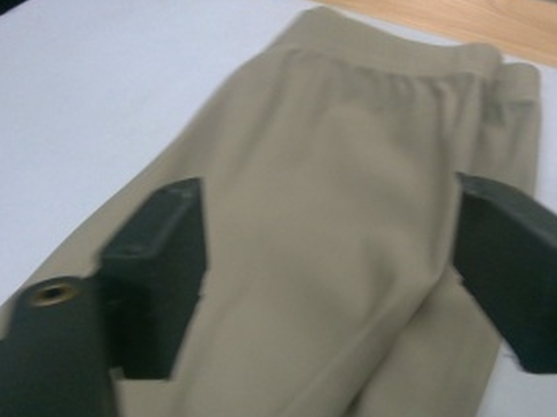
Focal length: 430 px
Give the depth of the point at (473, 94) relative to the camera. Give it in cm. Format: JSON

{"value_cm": 22.4}

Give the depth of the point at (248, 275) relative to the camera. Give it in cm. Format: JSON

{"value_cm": 18.3}

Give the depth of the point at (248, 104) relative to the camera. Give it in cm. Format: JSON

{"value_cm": 25.0}

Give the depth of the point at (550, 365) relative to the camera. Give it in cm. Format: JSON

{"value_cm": 7.7}

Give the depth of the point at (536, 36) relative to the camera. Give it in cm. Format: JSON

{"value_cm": 27.8}

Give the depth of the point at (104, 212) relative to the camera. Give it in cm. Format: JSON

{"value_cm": 21.9}

